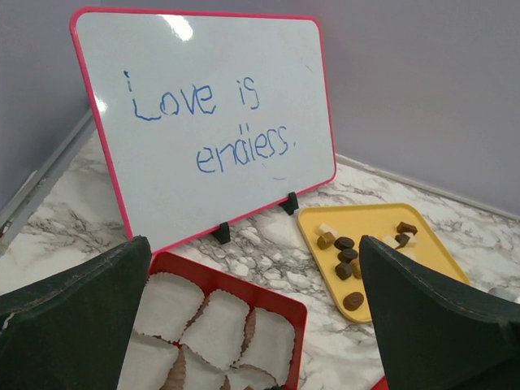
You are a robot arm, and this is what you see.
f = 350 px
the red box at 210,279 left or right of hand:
Left.
